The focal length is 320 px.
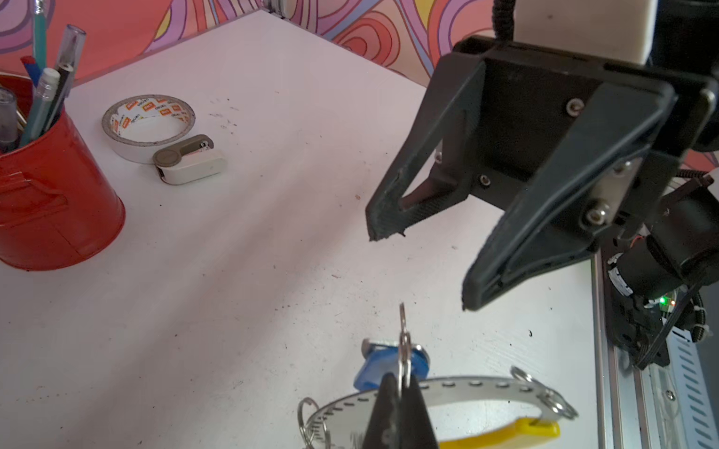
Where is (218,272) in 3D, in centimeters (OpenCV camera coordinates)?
(-13.4, 4.3, 32.8)

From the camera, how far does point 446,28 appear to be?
1.902 feet

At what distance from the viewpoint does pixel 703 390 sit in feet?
1.037

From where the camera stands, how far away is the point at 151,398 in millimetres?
264

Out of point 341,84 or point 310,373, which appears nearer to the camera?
point 310,373

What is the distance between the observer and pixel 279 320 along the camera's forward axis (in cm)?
30.9

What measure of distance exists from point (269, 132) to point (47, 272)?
26.0 centimetres

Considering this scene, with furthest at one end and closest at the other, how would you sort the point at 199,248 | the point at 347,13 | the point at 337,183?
1. the point at 347,13
2. the point at 337,183
3. the point at 199,248

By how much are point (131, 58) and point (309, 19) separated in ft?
1.191

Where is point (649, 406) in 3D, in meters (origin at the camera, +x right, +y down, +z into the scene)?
(0.304, 0.179, 0.301)

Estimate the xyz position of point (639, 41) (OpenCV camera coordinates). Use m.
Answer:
(0.096, -0.059, 0.095)

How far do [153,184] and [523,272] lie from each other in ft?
1.296

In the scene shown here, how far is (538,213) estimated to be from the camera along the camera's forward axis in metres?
0.086

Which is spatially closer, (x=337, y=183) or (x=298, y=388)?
(x=298, y=388)

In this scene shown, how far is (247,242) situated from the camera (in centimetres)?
35.1

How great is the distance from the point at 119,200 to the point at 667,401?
600 millimetres

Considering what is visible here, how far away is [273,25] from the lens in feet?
2.087

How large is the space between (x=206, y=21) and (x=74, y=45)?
45.5 centimetres

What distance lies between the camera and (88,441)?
0.807 feet

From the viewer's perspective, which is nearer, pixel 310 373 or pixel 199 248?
pixel 310 373

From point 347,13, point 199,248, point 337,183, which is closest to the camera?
point 199,248

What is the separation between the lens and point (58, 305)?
0.966ft

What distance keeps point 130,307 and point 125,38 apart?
0.416 m
